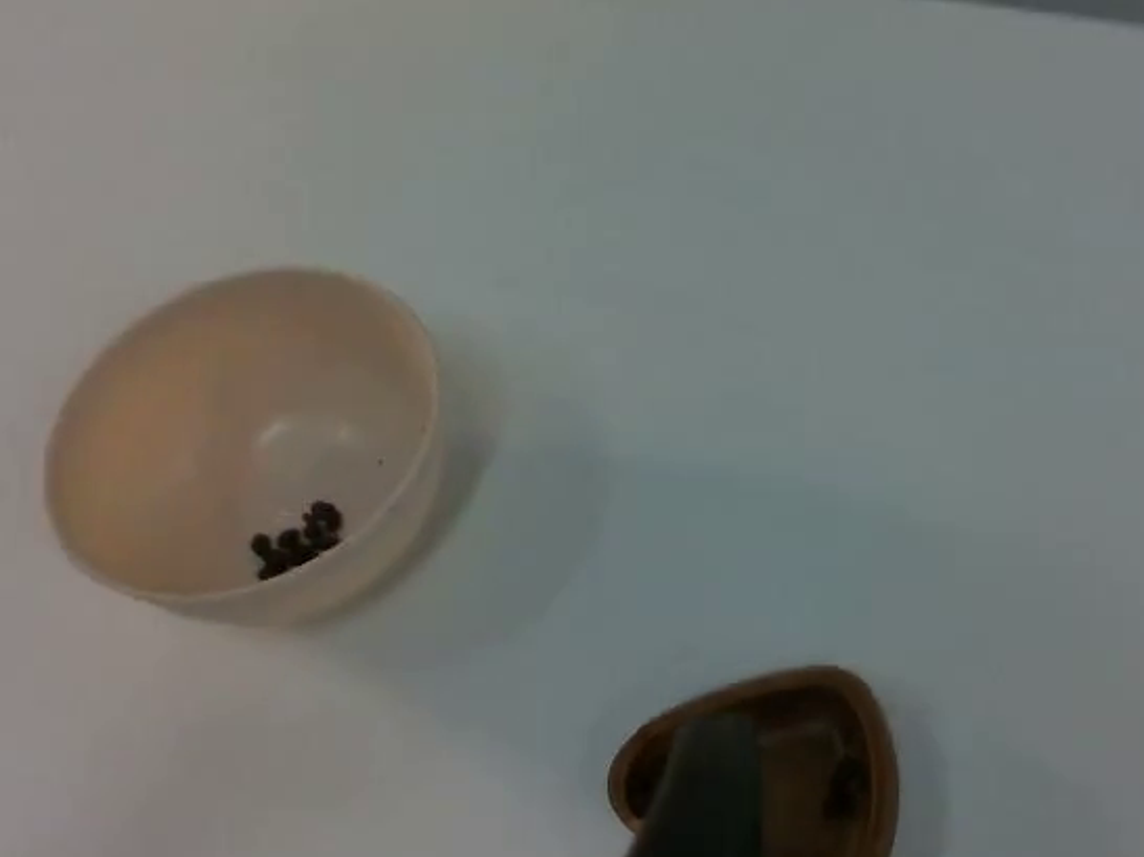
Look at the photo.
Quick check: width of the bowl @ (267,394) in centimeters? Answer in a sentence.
For the bowl @ (267,394), the width is 14.5 cm.
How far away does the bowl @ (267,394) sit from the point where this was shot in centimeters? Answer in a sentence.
Measured from the camera, the bowl @ (267,394) is 52.9 cm away.
